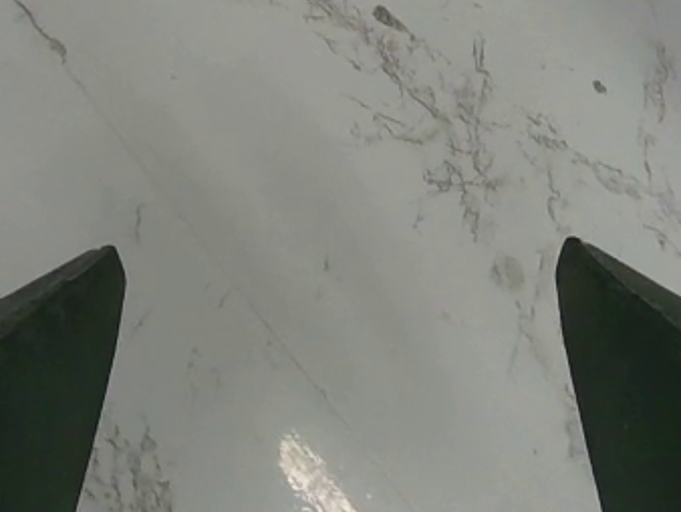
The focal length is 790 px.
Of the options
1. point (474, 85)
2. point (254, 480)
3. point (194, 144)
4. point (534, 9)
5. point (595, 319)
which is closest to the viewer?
point (595, 319)

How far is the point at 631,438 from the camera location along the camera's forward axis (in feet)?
0.374

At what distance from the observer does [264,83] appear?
0.273m

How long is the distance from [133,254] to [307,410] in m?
0.071

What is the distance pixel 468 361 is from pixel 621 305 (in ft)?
0.514

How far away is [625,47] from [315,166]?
157mm

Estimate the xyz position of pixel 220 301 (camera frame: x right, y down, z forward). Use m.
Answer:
(-0.037, 0.014, 0.249)

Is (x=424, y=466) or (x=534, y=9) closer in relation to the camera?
(x=424, y=466)

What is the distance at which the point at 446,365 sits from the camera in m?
0.267

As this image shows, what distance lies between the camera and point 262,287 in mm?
254

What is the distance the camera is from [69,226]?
0.240 meters

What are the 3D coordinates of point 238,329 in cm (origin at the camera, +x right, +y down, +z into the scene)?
(-3.1, 2.2, 24.8)

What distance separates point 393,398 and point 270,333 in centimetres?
4.5

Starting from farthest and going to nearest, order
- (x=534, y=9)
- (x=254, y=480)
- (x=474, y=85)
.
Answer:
1. (x=534, y=9)
2. (x=474, y=85)
3. (x=254, y=480)

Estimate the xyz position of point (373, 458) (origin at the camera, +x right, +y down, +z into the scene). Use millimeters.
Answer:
(10, 62, 252)

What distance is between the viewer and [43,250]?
0.236m

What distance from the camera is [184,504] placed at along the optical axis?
0.758 feet

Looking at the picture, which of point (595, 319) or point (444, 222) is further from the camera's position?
point (444, 222)

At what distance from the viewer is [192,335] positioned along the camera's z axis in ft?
0.799

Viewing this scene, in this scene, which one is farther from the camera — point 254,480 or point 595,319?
point 254,480

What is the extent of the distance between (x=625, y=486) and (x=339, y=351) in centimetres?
14.5

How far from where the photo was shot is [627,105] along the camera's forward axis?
0.323m

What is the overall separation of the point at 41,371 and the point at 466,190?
20.0 centimetres
